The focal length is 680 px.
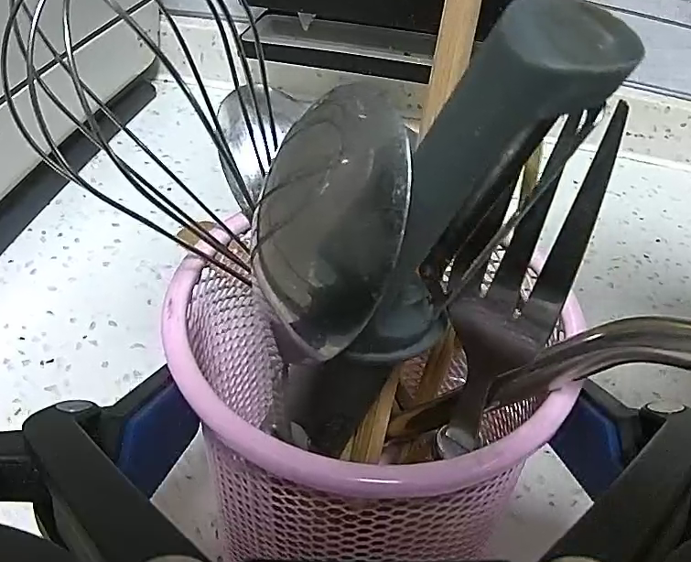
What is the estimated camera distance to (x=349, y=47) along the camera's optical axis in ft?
1.109

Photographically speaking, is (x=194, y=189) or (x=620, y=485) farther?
(x=194, y=189)

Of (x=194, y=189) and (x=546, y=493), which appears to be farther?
(x=194, y=189)

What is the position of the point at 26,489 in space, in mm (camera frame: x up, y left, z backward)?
(-32, 48, -92)

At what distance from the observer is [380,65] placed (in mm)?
341

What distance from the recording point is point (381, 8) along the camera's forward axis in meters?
0.308

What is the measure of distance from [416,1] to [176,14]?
0.485ft

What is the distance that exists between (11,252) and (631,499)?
0.257 meters

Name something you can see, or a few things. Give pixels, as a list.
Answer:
- steel spoon [338,215]
- grey handle [519,93]
- wire whisk [115,59]
- pink mesh cup [373,517]

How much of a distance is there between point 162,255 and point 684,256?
23.1 cm

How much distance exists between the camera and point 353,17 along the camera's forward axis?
314 millimetres

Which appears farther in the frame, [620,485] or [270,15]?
[270,15]

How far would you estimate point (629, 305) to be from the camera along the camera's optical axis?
262 millimetres

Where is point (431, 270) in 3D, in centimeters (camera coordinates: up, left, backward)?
(0.2, -1.4, -11.3)

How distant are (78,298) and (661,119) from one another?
30.6cm

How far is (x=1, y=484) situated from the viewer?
0.091 metres

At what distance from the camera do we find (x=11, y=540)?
66 millimetres

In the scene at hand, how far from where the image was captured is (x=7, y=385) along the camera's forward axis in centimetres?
21.0
